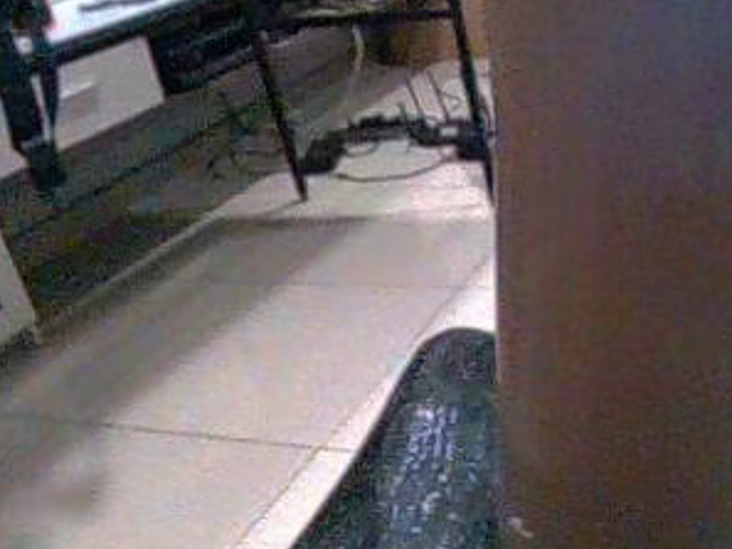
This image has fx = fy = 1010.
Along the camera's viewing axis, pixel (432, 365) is 7.7 centimetres out.
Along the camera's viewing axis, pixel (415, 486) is 6.4 centimetres out.
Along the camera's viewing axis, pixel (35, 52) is 115.4 centimetres out.
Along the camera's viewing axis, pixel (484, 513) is 6.1 centimetres out.
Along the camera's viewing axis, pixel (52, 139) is 111.3 centimetres out.
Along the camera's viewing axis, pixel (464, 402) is 7.0 centimetres out.
